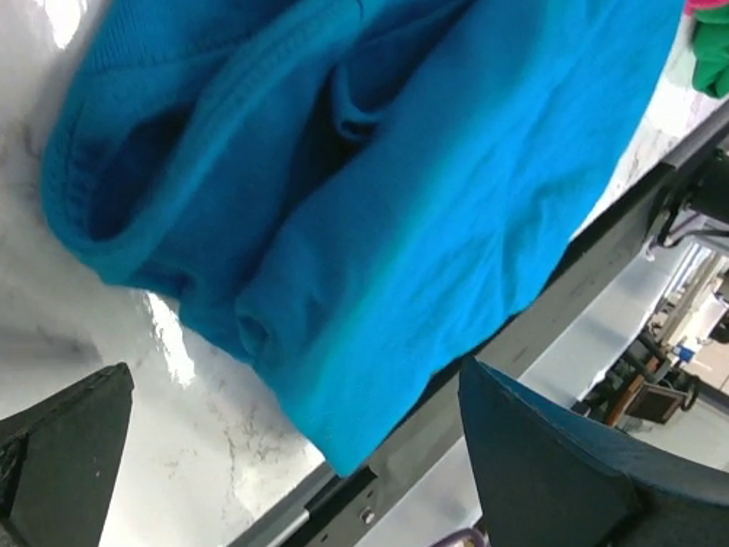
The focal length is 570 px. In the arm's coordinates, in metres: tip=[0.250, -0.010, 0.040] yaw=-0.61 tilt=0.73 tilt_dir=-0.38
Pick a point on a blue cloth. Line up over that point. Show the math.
Blue cloth: pixel (438, 153)
Spot straight below the gripper: (291, 372)
Offset right in the picture ≈ 0.037 m
Offset up in the picture ≈ 0.053 m
Picture right, in the arm's axes = (cos(yaw), sin(yaw)) = (cos(-0.61), sin(-0.61)) = (0.820, -0.573)
Picture up, in the arm's axes = (-sin(yaw), cos(yaw)) = (0.573, 0.820)
Move = offset right * picture right + offset up * picture up = 0.037 * (0.820, -0.573) + 0.053 * (0.573, 0.820) = (0.061, 0.022) m
Target = tip + move = (0.250, -0.010) + (0.061, 0.022) = (0.311, 0.012) m
Length of the move = sqrt(0.061^2 + 0.022^2) = 0.065 m
Already lined up (within 0.02 m)? 0.065 >= 0.02, so no
